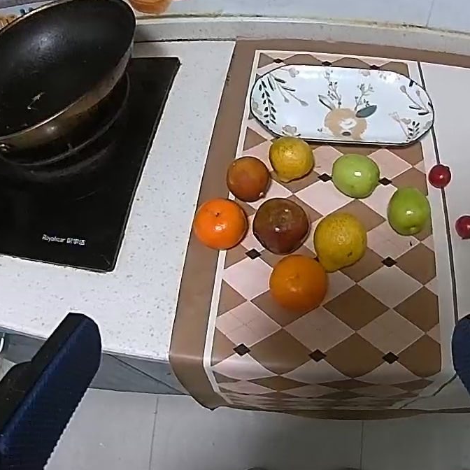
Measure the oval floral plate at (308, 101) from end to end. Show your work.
Actual span ~ 28.4 cm
Edges: (249, 99), (433, 110)
Apparent span = sqrt((433 - 249)**2 + (110 - 99)**2) = 184 px
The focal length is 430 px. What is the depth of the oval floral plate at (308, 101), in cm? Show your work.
Depth = focal length * actual span / apparent span = 430 * 28.4 / 184 = 66.4 cm
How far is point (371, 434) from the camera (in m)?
1.05
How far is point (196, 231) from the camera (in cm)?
51.3
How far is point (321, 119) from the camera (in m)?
0.64
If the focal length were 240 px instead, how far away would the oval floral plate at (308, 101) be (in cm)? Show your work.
Depth = focal length * actual span / apparent span = 240 * 28.4 / 184 = 37.0 cm
